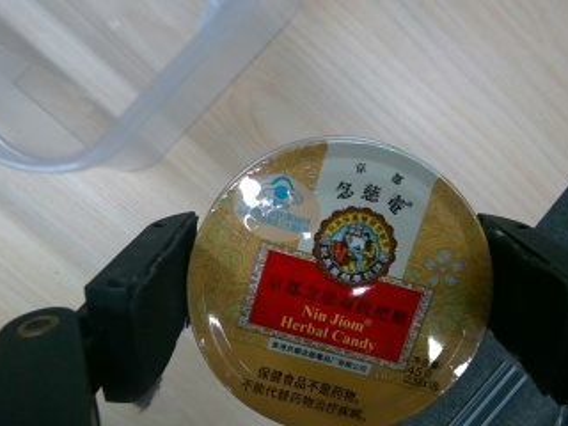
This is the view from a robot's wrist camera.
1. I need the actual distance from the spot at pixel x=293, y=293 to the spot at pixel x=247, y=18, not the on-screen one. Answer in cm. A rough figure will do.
22 centimeters.
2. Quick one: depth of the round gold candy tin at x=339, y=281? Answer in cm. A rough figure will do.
8 centimeters.
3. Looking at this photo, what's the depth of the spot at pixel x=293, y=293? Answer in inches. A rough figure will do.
3 inches.
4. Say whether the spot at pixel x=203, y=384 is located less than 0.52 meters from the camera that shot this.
Yep.
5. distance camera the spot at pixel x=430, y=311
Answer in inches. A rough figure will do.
3 inches.
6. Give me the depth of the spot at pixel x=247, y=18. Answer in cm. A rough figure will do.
25 centimeters.
